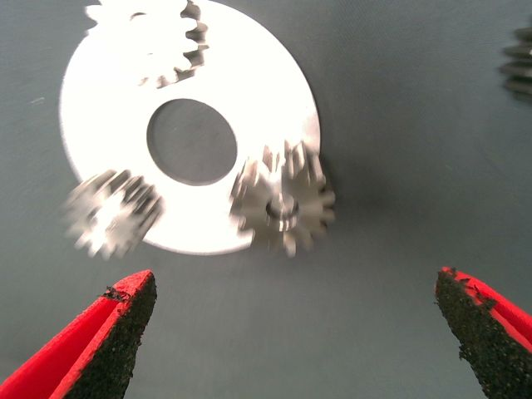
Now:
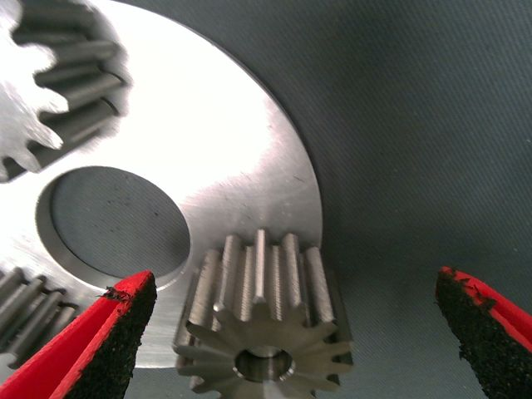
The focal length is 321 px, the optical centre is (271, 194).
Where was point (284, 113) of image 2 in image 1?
[299, 66]
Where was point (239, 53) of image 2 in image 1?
[275, 31]
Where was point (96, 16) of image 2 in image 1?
[197, 8]
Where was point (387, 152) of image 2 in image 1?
[362, 94]
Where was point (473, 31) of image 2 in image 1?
[410, 19]
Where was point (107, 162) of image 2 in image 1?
[191, 96]
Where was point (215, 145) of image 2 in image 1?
[258, 84]
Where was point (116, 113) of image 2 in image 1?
[203, 63]
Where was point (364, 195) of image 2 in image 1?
[348, 123]
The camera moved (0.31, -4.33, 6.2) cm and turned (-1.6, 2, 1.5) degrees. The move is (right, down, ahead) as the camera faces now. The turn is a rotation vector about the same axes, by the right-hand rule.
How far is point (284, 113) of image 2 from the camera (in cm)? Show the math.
Same point in image 1: (299, 66)
Lens distortion: small
With the camera's turn undone = (299, 66) rotated by (1.6, -2, -1.5) degrees = (284, 55)
Disparity in y = 55 - 113 = -58 px
Pixels from centre = 55 - 194 = -139 px
Depth = (focal length * move down - pixels from centre * move ahead) / disparity = (321 * (-4.33) - (-139) * 6.2) / (-58) = (-1389.93 - (-861.8)) / (-58) = -528.13 / (-58) = 9.1 cm
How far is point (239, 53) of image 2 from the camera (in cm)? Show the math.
Same point in image 1: (275, 31)
Lens distortion: small
With the camera's turn undone = (275, 31) rotated by (1.6, -2, -1.5) degrees = (259, 20)
Disparity in y = 20 - 53 = -33 px
Pixels from centre = 20 - 194 = -174 px
Depth = (focal length * move down - pixels from centre * move ahead) / disparity = (321 * (-4.33) - (-174) * 6.2) / (-33) = (-1389.93 - (-1078.8)) / (-33) = -311.13 / (-33) = 9.4 cm
